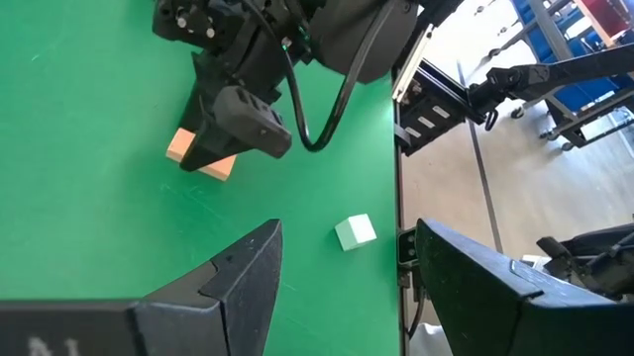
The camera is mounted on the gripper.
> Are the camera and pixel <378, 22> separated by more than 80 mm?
yes
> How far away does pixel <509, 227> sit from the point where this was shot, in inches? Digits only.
82
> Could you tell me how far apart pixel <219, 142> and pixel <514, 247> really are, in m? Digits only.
2.23
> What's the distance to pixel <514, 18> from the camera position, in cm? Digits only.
340
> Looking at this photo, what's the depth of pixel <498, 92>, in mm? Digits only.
693
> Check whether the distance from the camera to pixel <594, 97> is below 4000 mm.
yes
